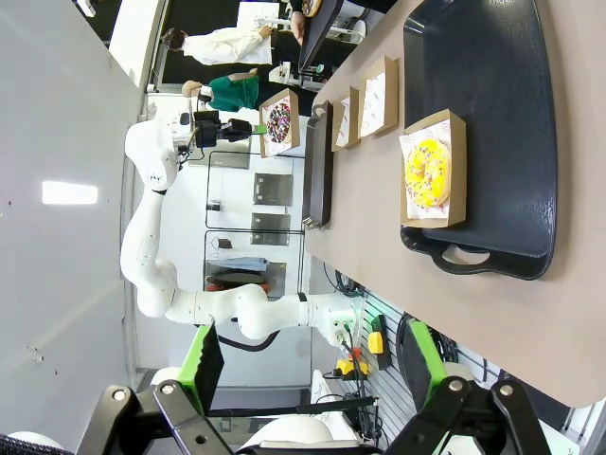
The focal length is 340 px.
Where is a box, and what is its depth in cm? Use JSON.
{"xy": [457, 201], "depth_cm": 38.8}
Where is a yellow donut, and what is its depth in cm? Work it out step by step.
Position in the image: (428, 163)
Endpoints: (426, 207), (428, 139)
Apparent size = sqrt((428 - 426)**2 + (207 - 139)**2) = 68 px
True size ~ 9.1 cm
Depth = focal length * true size / apparent size = 340 * 9.1 / 68 = 45.5 cm
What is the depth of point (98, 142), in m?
2.81
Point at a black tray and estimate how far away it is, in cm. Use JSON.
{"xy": [474, 52], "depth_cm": 35.9}
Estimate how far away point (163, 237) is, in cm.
413.9
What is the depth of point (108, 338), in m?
3.21
